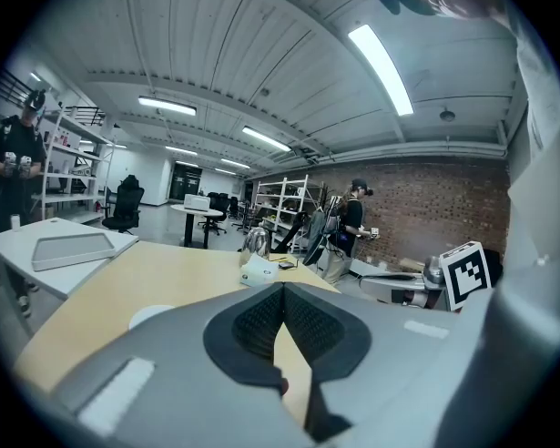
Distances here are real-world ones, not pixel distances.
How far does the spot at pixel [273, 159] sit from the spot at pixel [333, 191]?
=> Approx. 229 cm
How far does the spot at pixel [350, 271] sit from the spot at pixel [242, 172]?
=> Approx. 501 cm
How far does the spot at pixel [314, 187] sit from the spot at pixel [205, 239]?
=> Approx. 296 cm
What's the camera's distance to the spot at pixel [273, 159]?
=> Approx. 424 cm
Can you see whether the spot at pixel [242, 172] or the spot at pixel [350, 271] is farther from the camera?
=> The spot at pixel [242, 172]
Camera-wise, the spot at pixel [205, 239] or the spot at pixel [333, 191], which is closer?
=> The spot at pixel [205, 239]
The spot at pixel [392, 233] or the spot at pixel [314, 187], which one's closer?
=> The spot at pixel [392, 233]
